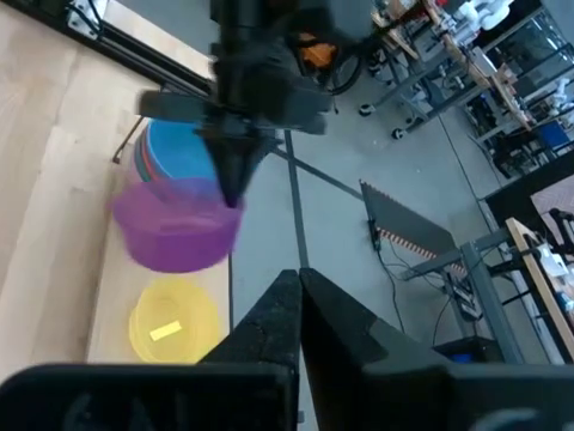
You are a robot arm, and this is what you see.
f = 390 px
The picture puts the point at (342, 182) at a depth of 2941 mm.
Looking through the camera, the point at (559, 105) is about 5396 mm away.
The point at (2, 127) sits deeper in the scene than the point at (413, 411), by 464 mm.
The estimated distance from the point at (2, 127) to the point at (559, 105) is 6466 mm.
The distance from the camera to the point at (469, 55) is 3486 mm.
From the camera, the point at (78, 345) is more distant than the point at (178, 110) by 160 mm.
